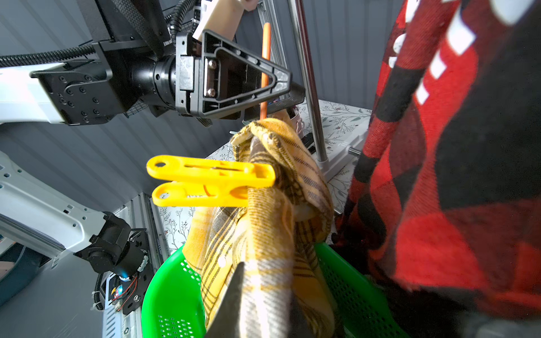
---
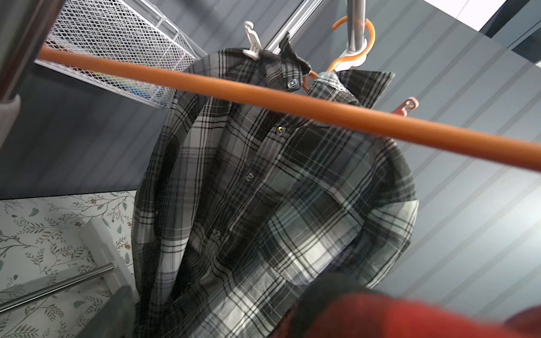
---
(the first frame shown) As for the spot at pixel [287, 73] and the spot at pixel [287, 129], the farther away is the spot at pixel [287, 73].
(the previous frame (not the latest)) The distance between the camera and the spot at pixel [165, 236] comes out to 538 millimetres.
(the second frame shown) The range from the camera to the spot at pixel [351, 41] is 384 millimetres.
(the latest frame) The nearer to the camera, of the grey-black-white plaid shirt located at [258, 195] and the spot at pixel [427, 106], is the grey-black-white plaid shirt located at [258, 195].
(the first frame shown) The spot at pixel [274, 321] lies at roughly 53 millimetres from the camera.
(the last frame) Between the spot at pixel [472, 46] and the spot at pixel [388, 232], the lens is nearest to the spot at pixel [388, 232].
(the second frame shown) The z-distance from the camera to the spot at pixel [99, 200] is 657 millimetres.
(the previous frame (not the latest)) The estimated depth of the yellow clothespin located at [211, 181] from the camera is 80 millimetres.
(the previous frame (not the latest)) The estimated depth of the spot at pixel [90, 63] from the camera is 205 millimetres.
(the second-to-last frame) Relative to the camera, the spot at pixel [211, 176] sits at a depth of 79 millimetres.
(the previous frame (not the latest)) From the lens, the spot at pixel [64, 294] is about 495 millimetres away.
